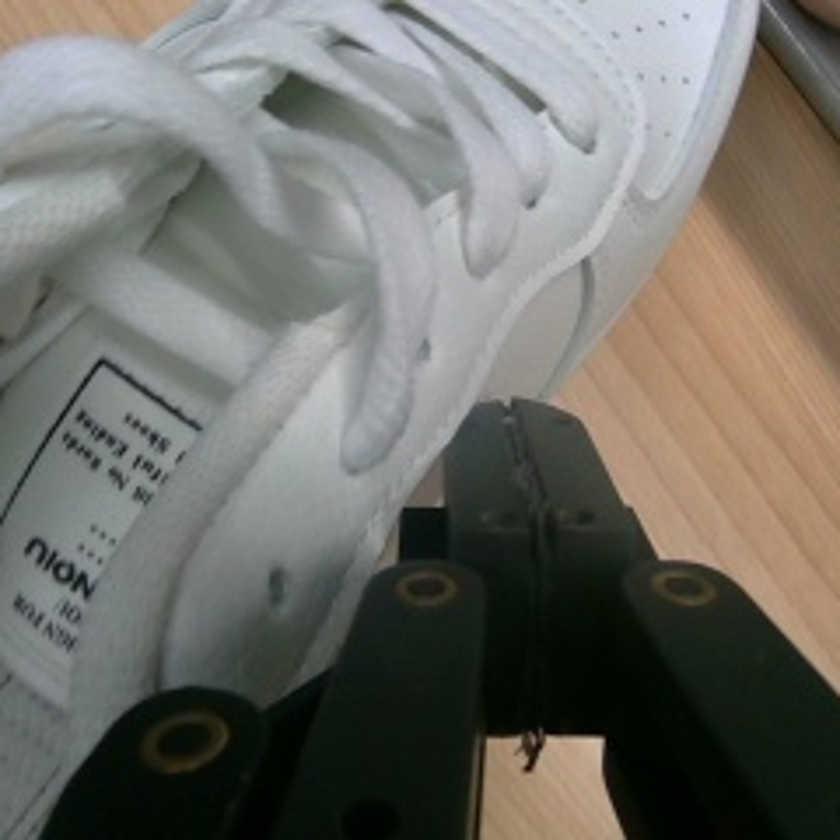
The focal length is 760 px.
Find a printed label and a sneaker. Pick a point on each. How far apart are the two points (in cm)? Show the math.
Printed label: pixel (117, 442), depth ≈ 10.2 cm
Sneaker: pixel (299, 225), depth ≈ 9.3 cm
Gap in the image plane ≈ 3.8 cm
Depth gap = 10.2 - 9.3 = 0.9 cm
Total distance = √(gap in the image plane² + depth gap²) = √(3.8² + 0.9²) = 3.9 cm
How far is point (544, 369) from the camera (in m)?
0.147
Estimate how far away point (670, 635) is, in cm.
6.5
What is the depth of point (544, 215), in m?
0.123
